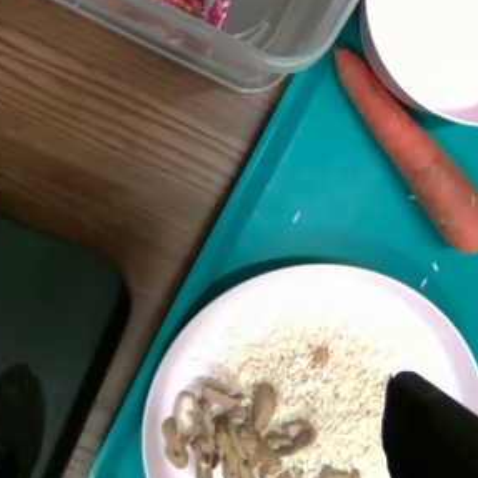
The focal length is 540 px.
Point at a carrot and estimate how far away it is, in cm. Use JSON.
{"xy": [453, 202], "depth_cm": 27.8}
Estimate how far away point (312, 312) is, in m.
0.295
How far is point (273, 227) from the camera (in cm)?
29.7
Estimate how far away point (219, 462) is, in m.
0.291
